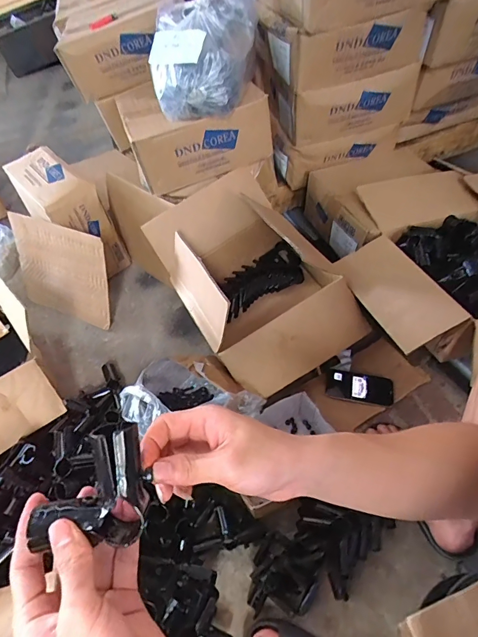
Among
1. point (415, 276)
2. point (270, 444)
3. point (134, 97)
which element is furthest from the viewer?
point (134, 97)

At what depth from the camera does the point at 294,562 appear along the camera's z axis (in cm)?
63.9

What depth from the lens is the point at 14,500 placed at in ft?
2.191

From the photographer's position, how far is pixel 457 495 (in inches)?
13.71

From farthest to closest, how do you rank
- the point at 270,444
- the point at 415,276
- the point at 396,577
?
1. the point at 415,276
2. the point at 396,577
3. the point at 270,444

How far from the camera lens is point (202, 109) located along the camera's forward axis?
0.824 m

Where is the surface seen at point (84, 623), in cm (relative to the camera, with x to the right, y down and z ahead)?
(-8.9, 17.6, 22.1)

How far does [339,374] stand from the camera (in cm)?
87.0

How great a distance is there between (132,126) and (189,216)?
0.781ft

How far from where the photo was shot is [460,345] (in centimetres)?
72.6

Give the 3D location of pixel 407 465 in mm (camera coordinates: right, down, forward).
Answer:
(152, 132, 344)

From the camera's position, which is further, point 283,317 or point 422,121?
point 422,121

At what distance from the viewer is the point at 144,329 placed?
104.1 centimetres

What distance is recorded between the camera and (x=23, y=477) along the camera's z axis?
69.5cm

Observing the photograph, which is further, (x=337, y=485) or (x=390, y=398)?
(x=390, y=398)

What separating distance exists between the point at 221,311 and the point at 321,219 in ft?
1.530

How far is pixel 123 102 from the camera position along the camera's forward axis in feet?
3.356

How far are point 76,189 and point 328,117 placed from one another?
2.114 ft

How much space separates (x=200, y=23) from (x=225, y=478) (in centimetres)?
90.5

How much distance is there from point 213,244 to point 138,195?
243mm

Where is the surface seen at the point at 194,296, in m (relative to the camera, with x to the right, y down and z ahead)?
(-0.098, -0.049, 0.845)

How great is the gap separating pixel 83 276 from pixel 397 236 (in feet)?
2.501
